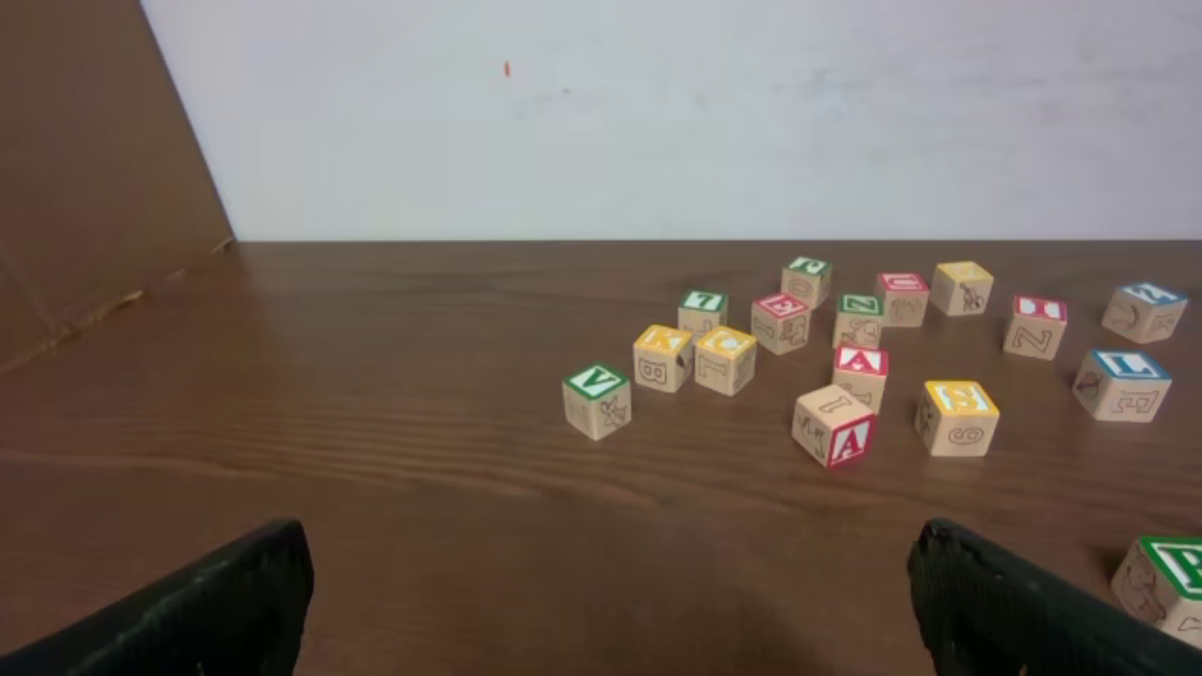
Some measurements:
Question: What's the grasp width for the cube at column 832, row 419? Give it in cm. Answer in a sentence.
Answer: To grasp the cube at column 832, row 419, the gripper must open about 4.5 cm.

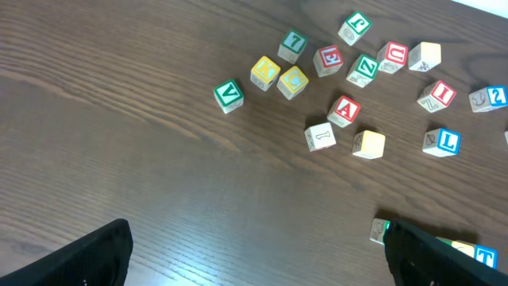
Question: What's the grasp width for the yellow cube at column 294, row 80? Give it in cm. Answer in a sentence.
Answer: To grasp the yellow cube at column 294, row 80, the gripper must open about 3.9 cm.

